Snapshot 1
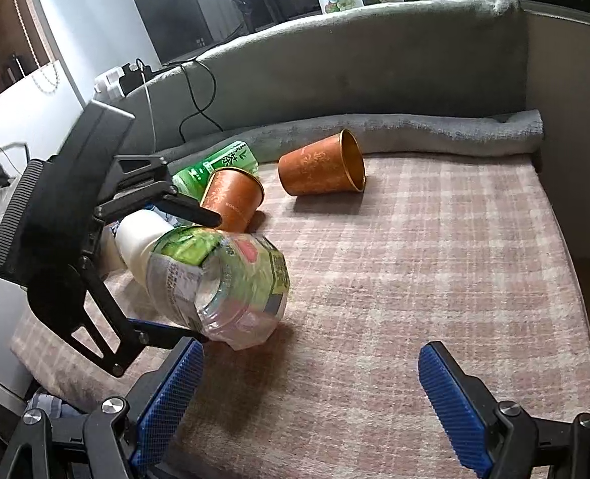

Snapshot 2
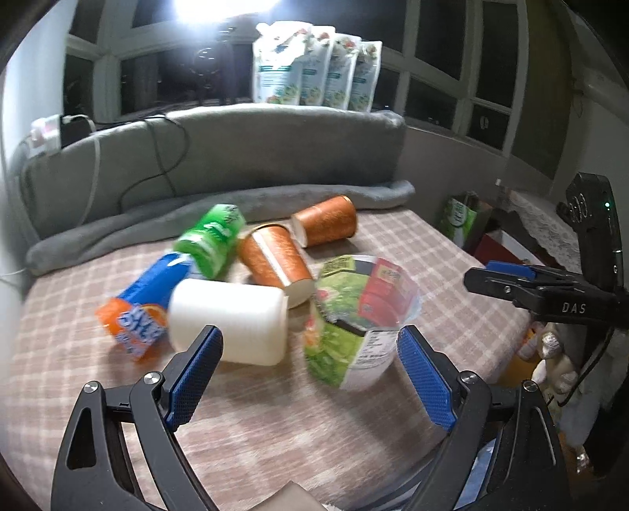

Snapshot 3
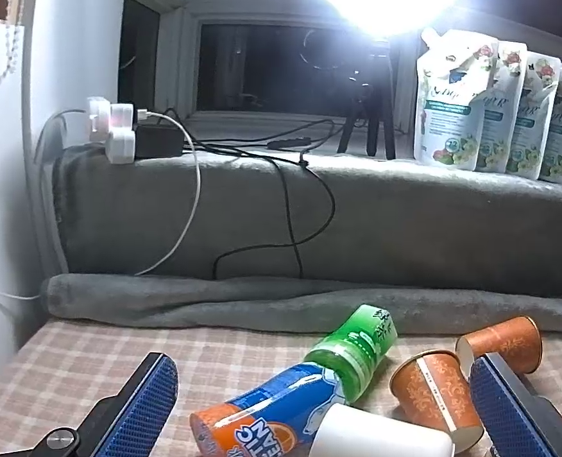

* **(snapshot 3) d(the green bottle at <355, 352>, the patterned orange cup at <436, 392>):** 3 inches
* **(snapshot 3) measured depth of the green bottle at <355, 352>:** 13 inches
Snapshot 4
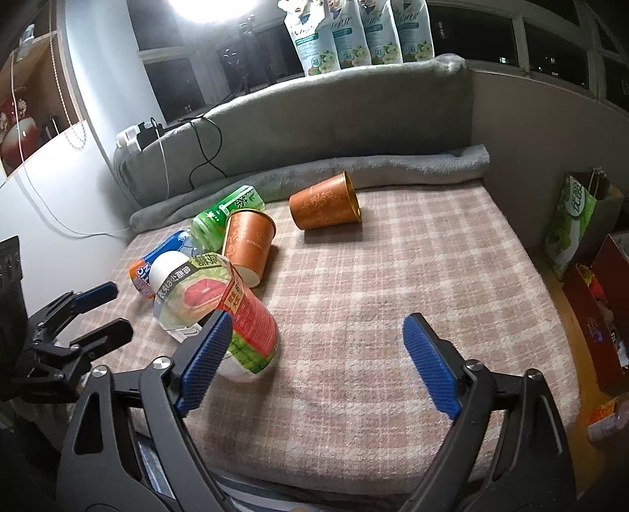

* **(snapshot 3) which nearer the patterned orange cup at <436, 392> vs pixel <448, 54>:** the patterned orange cup at <436, 392>
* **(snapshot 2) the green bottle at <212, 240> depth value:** 11 inches
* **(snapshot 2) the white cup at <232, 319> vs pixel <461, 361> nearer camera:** the white cup at <232, 319>
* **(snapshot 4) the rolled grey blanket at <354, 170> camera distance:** 15 inches
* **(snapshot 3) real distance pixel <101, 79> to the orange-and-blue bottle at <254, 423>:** 26 inches
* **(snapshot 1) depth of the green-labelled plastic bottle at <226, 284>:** 7 inches
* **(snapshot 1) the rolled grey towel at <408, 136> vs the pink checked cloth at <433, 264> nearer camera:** the pink checked cloth
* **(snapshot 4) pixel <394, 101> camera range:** 13 inches
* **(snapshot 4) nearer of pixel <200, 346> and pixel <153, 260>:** pixel <200, 346>
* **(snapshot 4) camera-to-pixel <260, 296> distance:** 11 inches
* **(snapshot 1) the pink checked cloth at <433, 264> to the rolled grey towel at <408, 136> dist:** 8 inches
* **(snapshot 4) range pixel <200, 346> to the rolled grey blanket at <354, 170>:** 14 inches
